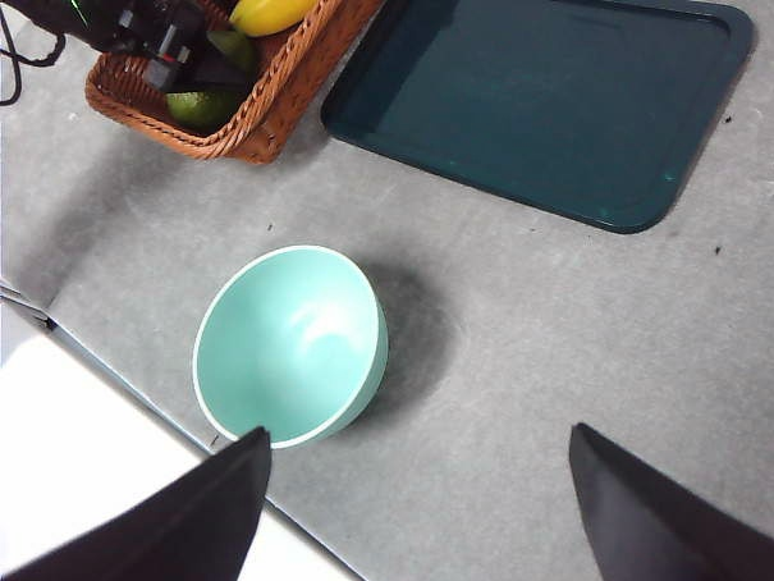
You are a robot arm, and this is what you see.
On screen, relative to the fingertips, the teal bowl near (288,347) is higher.
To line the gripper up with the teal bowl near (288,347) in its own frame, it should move 8.8 centimeters left and 9.3 centimeters down.
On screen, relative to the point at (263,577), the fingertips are higher.
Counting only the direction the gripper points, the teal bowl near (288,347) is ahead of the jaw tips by 24.3 centimeters.
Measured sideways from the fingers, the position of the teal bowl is 8.8 centimeters left.
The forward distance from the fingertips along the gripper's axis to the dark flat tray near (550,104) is 30.1 centimeters.
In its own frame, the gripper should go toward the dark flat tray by 8.6 centimeters right and 5.8 centimeters up.
